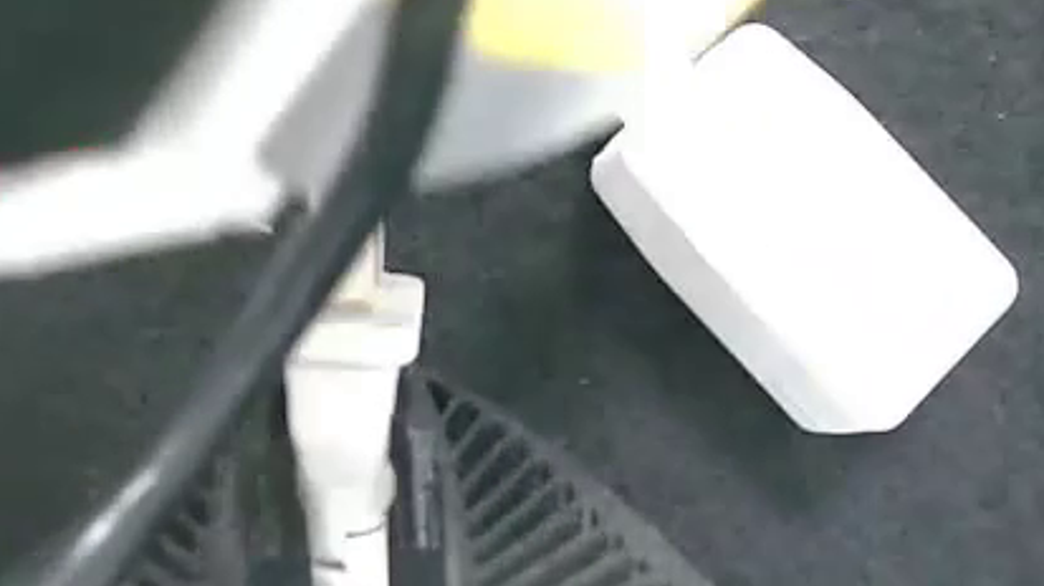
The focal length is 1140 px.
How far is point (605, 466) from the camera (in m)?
0.151
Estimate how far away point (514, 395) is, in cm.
15.2
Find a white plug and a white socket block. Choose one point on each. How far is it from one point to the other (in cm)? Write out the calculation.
White plug: at (350, 359), depth ≈ 11.3 cm
White socket block: at (754, 183), depth ≈ 13.9 cm
Difference in the image plane ≈ 5.1 cm
Depth difference = 13.9 − 11.3 = 2.6 cm
Total distance = √(difference in the image plane² + depth difference²) = √(5.1² + 2.6²) = 5.7 cm
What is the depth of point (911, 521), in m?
0.154
